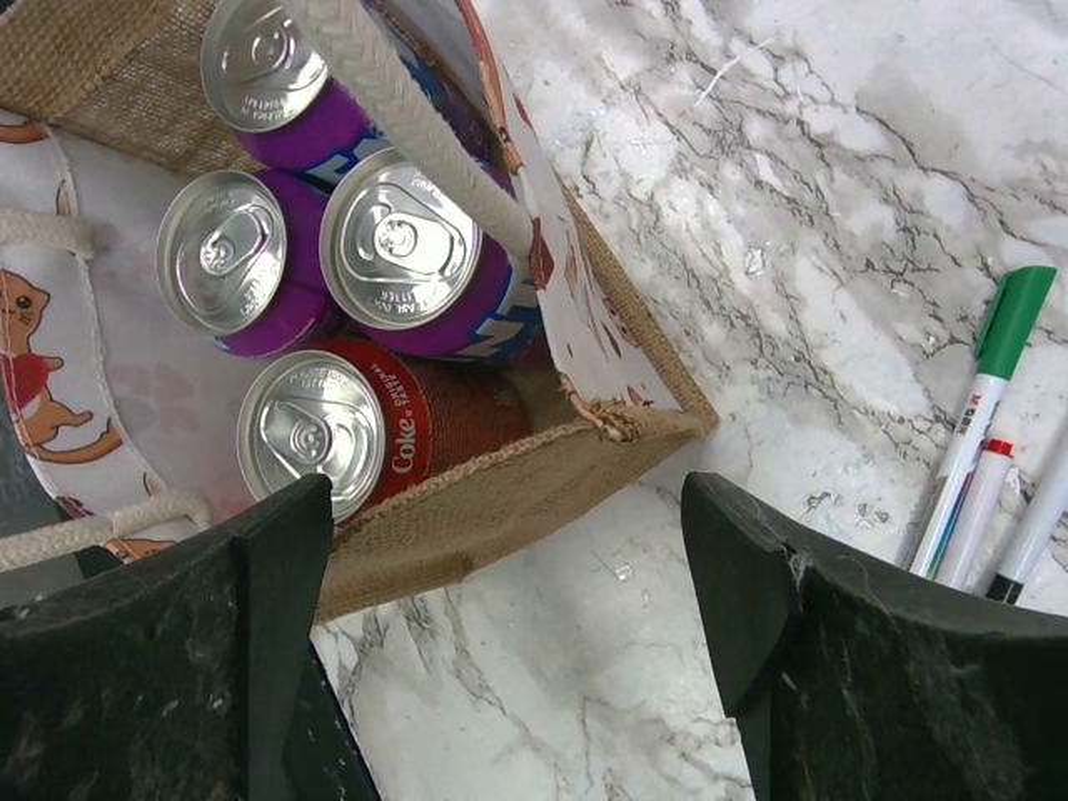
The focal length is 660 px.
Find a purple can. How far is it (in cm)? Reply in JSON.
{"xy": [239, 274], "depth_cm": 20.8}
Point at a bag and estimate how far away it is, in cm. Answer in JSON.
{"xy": [139, 401], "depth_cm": 23.2}
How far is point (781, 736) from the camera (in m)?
0.09
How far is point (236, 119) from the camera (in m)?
0.21
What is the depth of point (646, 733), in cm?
27.9
